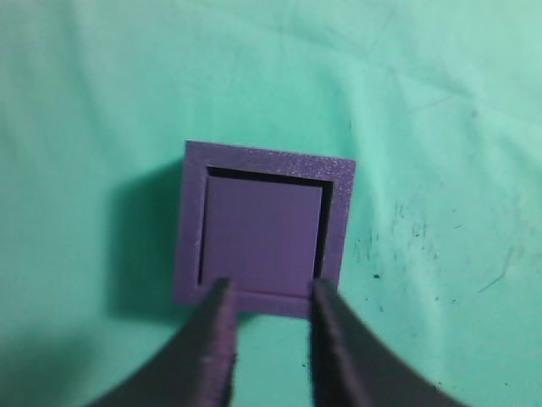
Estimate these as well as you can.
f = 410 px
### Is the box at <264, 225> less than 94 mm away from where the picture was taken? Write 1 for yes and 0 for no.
0

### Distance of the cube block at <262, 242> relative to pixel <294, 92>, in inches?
About 4.4 in apart.

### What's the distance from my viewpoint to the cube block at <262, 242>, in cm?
Approximately 20.3 cm.

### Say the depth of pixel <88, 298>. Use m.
Close to 0.289 m.

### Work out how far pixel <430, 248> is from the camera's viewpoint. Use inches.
It's 10.9 in away.

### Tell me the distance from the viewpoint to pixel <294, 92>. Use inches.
Depth: 10.6 in.

